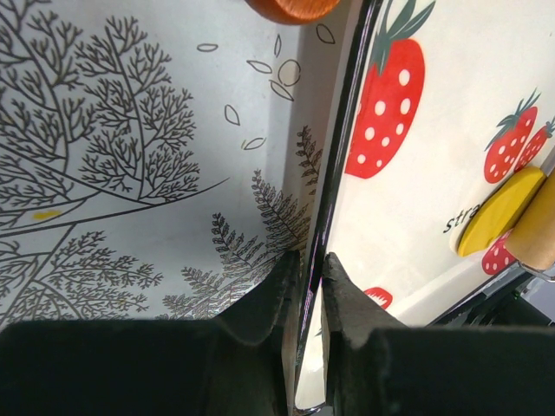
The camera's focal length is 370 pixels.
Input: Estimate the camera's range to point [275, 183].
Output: 121 millimeters
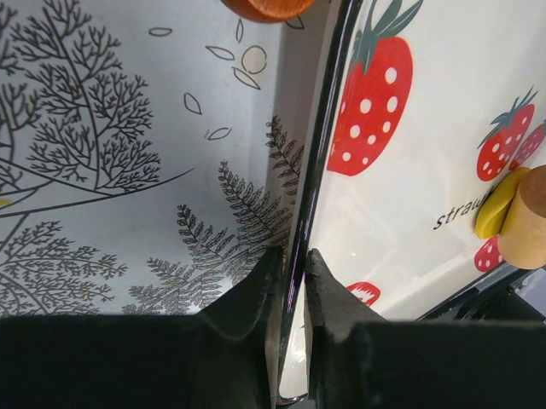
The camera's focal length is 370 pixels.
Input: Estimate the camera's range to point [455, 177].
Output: 198 millimeters
